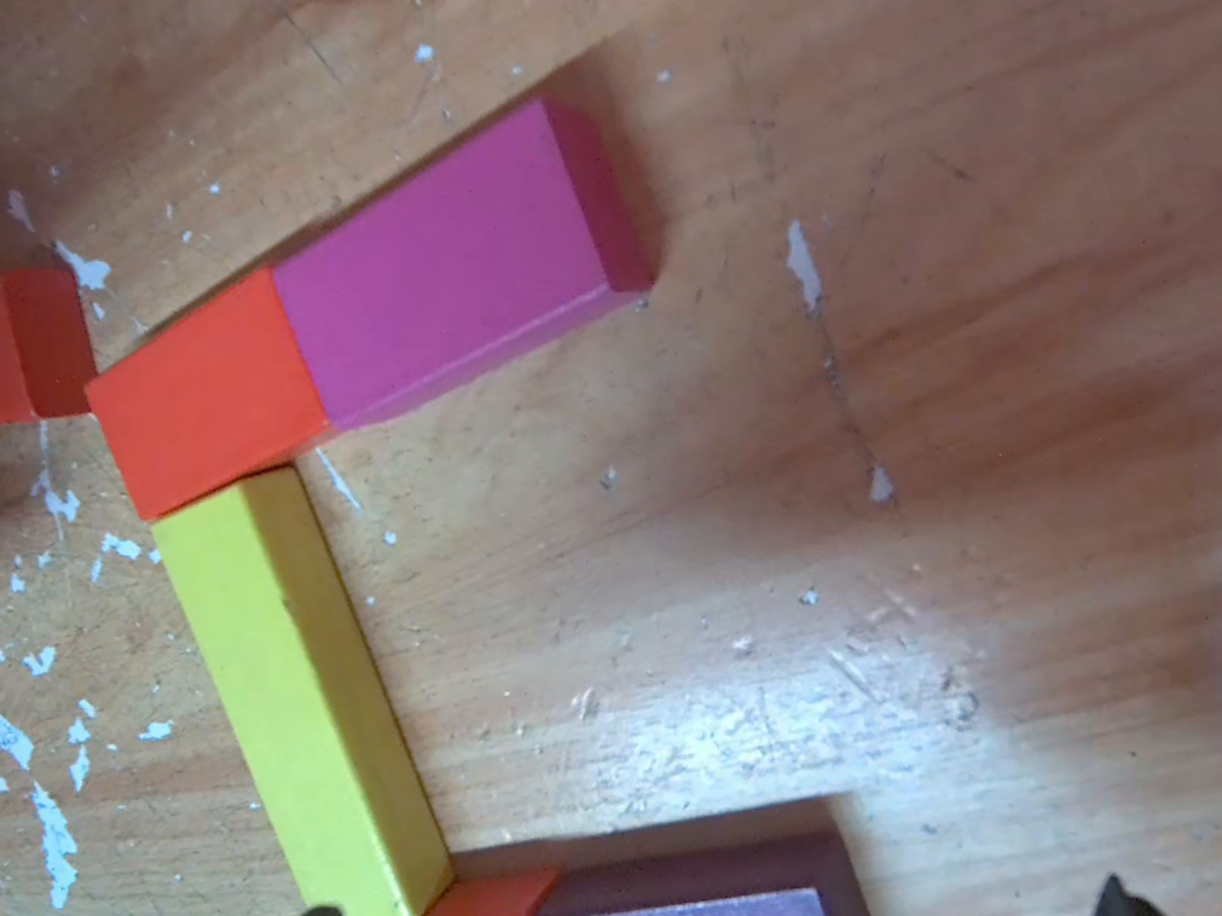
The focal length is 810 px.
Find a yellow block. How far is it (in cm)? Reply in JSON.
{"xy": [254, 574], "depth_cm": 15.9}
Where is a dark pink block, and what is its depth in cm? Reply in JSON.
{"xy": [487, 256], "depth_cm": 12.5}
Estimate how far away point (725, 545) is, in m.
0.137
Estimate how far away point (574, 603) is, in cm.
15.0
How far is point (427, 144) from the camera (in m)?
0.141
